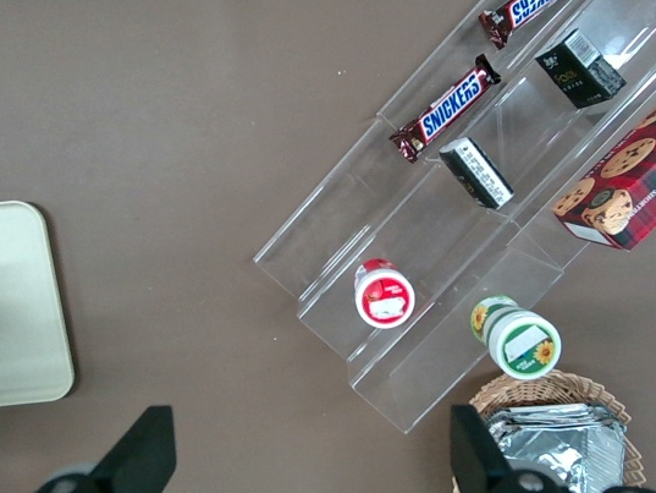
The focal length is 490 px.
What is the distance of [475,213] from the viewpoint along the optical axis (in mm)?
600

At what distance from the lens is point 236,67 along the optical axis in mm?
575

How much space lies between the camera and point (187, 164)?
0.594 m

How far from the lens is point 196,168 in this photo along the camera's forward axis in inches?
23.42

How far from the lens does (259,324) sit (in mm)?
626

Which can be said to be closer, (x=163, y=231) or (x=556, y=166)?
(x=556, y=166)

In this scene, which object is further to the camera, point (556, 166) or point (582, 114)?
point (582, 114)

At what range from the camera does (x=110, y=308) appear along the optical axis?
62.6cm

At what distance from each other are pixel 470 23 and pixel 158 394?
0.603 m

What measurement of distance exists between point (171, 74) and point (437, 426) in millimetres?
559

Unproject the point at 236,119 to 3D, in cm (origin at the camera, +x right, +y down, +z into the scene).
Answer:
(-11.0, -15.3, 58.5)

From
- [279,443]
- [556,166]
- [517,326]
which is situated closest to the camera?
[517,326]

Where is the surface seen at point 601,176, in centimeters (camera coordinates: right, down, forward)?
(22.6, -5.8, 39.3)

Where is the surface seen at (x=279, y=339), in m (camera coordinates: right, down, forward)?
(-0.063, 0.120, 0.628)

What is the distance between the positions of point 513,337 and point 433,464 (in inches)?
14.61

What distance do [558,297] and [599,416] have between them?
14.8cm

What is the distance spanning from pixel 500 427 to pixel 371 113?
41.8cm

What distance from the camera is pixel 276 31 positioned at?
0.569 meters

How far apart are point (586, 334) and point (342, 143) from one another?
1.310 ft

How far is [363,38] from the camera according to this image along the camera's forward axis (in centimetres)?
57.1

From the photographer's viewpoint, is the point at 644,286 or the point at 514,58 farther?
the point at 644,286

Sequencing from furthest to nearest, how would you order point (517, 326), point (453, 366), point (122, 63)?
1. point (122, 63)
2. point (453, 366)
3. point (517, 326)

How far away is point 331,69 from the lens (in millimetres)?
576
